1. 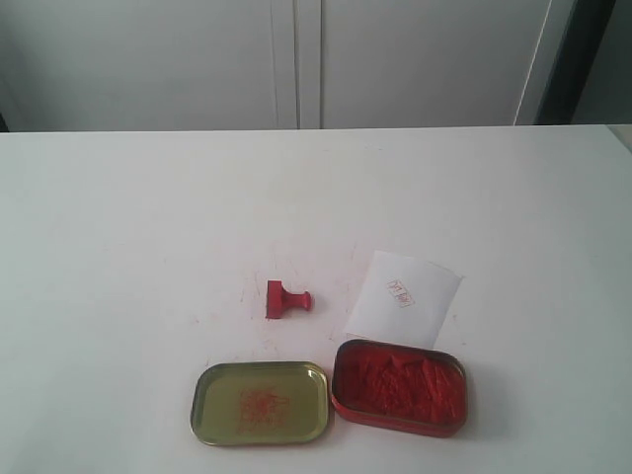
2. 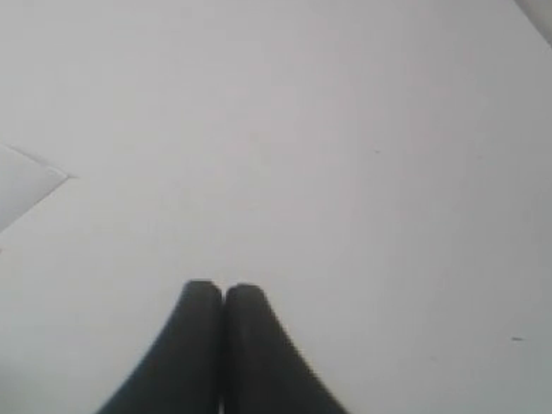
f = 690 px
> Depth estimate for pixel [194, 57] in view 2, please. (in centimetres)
Roughly 49.3 cm.
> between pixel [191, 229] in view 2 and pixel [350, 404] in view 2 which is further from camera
The farther one is pixel [191, 229] in view 2.
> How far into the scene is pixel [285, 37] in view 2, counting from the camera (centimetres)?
52.5 cm.
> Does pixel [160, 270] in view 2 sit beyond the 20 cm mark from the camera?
yes
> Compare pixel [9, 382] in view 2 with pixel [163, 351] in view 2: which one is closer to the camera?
Pixel [163, 351] in view 2 is nearer.
